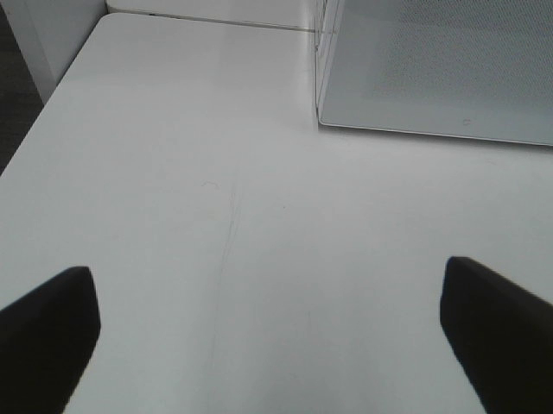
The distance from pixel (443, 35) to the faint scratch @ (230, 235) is 28 cm.
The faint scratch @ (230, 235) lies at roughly 43 cm from the camera.
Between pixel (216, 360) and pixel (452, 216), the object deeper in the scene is pixel (452, 216).
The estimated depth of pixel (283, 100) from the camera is 58 cm.
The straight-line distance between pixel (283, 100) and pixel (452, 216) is 26 cm.
